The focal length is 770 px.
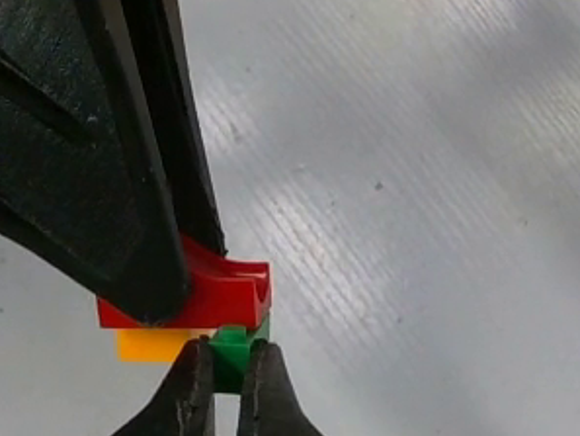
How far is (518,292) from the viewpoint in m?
0.319

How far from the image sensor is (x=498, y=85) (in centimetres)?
32.8

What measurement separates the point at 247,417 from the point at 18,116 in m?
0.071

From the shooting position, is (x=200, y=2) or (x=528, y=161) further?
(x=200, y=2)

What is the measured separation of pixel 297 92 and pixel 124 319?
0.231 m

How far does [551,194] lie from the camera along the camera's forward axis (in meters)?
0.317

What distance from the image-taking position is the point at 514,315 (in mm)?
320

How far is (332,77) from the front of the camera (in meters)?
0.357

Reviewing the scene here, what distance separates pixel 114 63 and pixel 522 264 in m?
0.232

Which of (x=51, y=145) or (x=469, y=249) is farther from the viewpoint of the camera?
(x=469, y=249)

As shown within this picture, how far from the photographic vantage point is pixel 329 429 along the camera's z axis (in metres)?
0.348

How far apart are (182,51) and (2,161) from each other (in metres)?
0.042

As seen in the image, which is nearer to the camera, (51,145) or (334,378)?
(51,145)

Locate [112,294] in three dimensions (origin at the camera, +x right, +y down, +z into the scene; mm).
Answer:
(-33, 14, 141)

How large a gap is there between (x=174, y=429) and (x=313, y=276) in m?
0.261

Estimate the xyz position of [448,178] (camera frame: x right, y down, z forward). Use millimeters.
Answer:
(68, -16, 334)

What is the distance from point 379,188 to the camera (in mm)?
345

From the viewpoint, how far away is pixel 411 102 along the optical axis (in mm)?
342

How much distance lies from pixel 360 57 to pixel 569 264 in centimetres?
12.8

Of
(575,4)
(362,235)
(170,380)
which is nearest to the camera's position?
(170,380)

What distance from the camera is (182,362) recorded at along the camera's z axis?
12.7 centimetres

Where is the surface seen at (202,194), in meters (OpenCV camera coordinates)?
(-0.017, -0.005, 0.152)

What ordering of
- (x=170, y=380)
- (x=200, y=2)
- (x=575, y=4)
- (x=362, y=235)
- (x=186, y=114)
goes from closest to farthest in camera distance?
(x=170, y=380), (x=186, y=114), (x=575, y=4), (x=362, y=235), (x=200, y=2)
